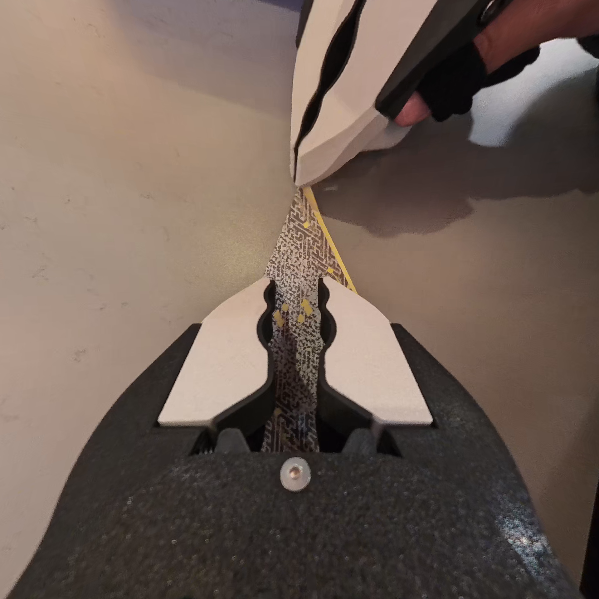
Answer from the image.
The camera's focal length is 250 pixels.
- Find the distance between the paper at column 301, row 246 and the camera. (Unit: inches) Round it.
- 6 inches
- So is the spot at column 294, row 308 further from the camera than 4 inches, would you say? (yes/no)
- Yes
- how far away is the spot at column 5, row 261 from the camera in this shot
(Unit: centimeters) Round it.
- 15 centimeters
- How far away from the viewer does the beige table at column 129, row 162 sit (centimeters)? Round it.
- 16 centimeters
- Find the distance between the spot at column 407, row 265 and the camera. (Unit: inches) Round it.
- 6 inches
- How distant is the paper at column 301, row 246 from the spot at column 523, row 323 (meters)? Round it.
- 0.13 meters
